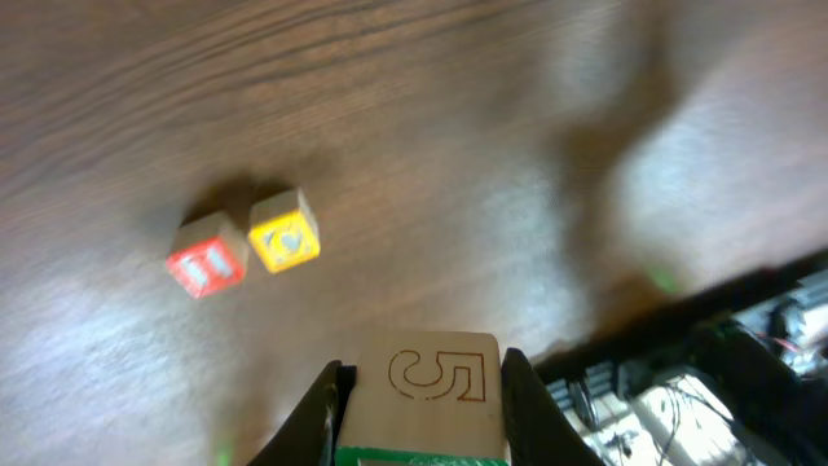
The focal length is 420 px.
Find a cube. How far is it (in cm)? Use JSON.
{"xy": [208, 254], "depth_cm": 21.7}
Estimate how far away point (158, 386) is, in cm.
29.8
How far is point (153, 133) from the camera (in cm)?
20.8
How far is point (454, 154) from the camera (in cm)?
25.6
